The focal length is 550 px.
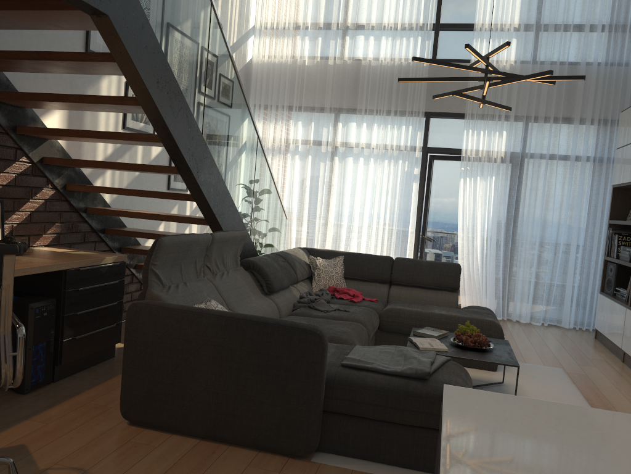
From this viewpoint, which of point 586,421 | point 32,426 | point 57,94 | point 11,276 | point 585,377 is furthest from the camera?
point 585,377

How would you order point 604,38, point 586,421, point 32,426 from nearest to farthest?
point 586,421 → point 32,426 → point 604,38

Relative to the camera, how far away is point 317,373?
257cm

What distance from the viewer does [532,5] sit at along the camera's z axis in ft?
20.7

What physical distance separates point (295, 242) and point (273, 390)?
4626mm

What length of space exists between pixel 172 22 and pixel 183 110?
49 cm

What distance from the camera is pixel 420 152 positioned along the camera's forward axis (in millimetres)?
6767

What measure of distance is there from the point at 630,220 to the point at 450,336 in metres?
3.12

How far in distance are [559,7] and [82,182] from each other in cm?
556

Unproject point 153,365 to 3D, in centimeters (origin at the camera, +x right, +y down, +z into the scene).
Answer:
(-82, 65, 276)

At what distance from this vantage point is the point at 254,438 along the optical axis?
2650 mm

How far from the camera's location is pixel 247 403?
265 cm

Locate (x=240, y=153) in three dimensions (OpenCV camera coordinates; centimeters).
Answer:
(-59, -65, 431)

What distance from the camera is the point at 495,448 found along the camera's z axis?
929 mm

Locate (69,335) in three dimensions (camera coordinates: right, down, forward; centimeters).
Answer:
(-152, 61, 338)

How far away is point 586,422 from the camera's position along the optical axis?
1088mm

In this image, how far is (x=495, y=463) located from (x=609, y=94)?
659cm

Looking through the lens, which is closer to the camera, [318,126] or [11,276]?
[11,276]

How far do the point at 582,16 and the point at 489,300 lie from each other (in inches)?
136

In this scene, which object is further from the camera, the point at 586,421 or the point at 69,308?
the point at 69,308

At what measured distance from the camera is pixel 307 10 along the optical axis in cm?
712

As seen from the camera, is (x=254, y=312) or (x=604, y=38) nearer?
(x=254, y=312)

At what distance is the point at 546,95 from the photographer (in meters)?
6.48
